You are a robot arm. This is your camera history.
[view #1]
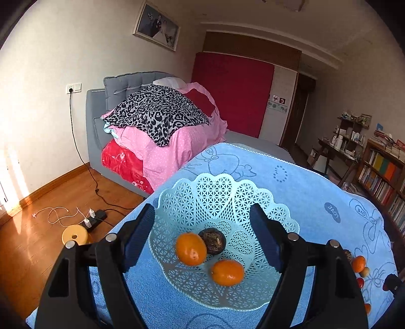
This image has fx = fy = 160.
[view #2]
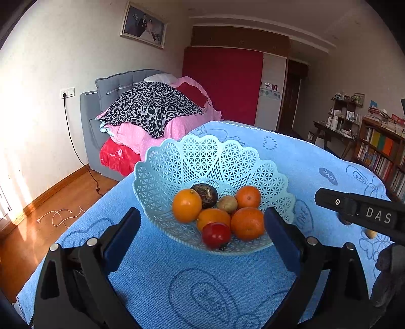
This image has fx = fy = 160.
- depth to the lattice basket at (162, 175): 23 centimeters
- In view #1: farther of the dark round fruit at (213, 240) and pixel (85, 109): pixel (85, 109)
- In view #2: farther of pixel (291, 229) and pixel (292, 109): pixel (292, 109)
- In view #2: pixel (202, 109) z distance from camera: 161 centimeters
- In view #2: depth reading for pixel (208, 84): 317 centimeters
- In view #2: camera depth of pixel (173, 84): 194 centimeters
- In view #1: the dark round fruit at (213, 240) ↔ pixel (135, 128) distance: 114 centimeters
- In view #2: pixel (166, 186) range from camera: 23 centimeters
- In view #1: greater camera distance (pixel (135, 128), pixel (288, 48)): pixel (288, 48)
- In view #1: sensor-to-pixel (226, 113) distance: 330 centimeters
